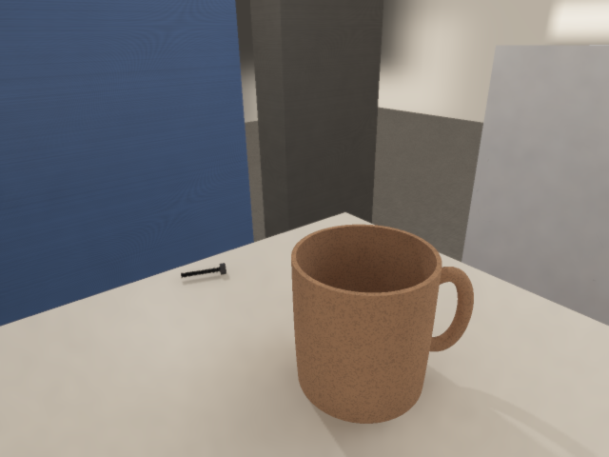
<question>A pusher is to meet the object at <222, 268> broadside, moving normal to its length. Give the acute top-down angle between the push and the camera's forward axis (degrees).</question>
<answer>17°</answer>
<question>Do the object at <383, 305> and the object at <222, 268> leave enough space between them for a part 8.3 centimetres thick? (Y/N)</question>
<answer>Y</answer>
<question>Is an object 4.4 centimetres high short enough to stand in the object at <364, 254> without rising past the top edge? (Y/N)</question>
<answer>Y</answer>
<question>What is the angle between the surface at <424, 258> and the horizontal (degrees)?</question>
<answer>90°</answer>
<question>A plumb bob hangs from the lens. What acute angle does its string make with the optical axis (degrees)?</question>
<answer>65°</answer>
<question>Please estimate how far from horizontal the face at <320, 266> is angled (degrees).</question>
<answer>90°</answer>
